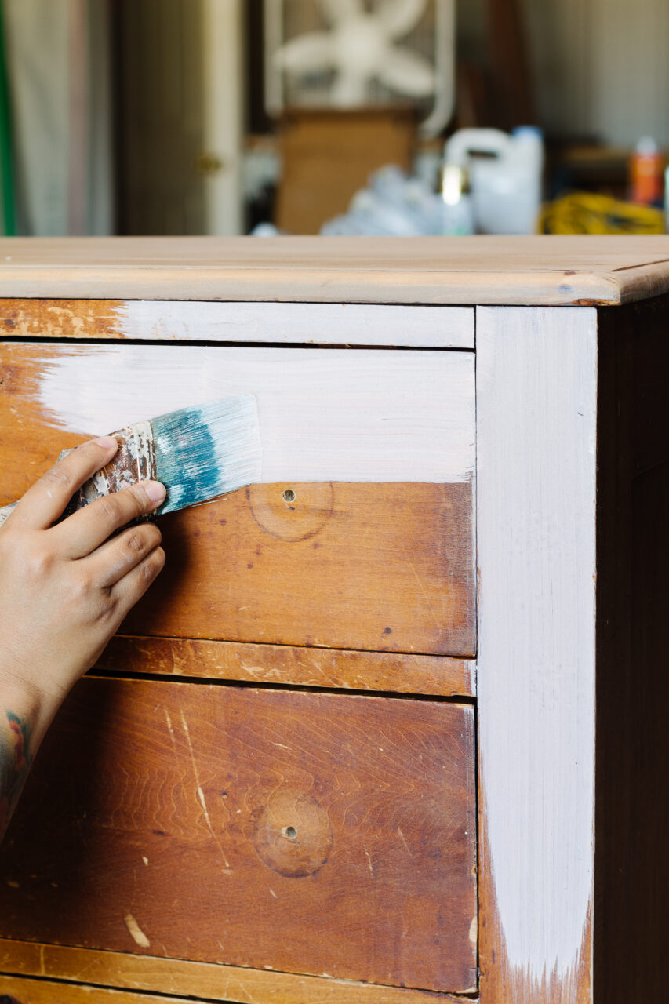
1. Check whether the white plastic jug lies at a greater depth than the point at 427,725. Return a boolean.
True
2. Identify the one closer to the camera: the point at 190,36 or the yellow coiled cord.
The yellow coiled cord.
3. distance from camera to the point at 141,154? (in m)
4.35m.
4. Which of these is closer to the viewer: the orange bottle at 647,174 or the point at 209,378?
The point at 209,378.
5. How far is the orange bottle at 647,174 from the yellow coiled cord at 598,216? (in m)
0.40m.
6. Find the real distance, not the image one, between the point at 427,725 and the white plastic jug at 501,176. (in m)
2.04m.
